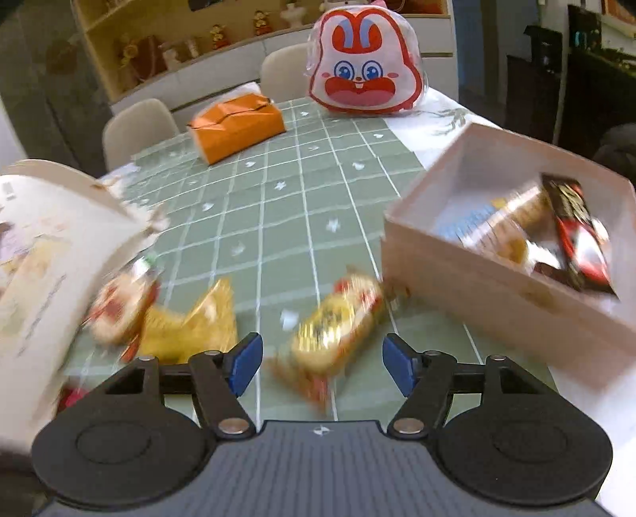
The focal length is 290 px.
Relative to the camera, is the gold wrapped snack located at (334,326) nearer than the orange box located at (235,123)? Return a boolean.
true

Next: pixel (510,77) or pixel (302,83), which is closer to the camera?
Pretty sure it's pixel (302,83).

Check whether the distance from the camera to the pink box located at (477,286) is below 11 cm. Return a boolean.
false

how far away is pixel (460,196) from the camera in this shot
About 27.5 cm.

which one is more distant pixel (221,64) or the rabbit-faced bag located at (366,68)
Pixel (221,64) lies farther out.

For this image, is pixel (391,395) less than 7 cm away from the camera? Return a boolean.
false

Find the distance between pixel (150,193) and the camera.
Maybe 45.2 cm.

